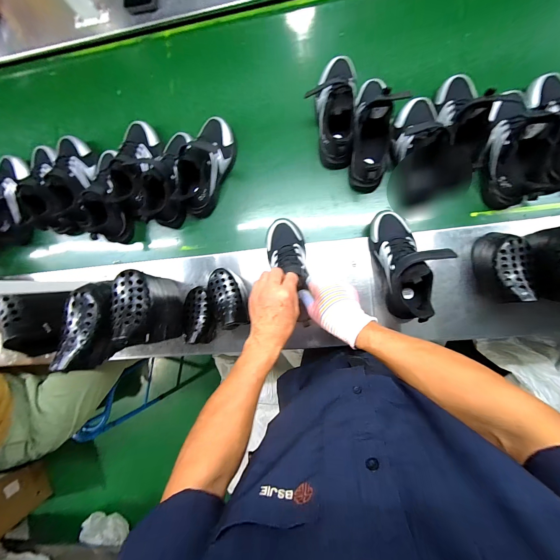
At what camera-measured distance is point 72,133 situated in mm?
668

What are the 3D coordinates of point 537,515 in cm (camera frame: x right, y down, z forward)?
(16.5, 15.1, 16.3)

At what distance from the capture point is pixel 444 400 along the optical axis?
30.6cm

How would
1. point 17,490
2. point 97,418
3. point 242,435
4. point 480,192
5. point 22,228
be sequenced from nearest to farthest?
point 242,435 < point 480,192 < point 22,228 < point 97,418 < point 17,490

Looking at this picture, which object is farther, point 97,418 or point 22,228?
point 97,418

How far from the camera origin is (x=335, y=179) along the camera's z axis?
59.1 centimetres

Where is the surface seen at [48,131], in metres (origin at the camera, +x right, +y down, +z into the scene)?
(-0.612, -0.393, 0.676)

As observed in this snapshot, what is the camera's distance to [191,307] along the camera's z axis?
22.39 inches

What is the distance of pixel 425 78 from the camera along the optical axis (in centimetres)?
56.7

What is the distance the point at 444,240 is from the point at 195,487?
0.63 m

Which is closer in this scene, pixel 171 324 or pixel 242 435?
pixel 242 435

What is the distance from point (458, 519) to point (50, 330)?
62.0 centimetres

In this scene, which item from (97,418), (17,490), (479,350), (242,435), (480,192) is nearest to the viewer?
(242,435)

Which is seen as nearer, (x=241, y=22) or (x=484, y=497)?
(x=484, y=497)

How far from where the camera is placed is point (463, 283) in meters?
0.53

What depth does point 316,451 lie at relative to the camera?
0.26 m

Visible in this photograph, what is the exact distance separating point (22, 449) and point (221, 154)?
3.389 feet

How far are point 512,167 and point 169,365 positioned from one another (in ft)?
5.29

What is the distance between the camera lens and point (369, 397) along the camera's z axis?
324 mm

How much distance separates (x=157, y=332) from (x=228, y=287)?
0.518ft

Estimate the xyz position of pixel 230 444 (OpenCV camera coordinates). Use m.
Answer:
(-0.065, 0.214, 0.333)

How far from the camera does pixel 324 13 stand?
0.58 m

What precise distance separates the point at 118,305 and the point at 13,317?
169 millimetres
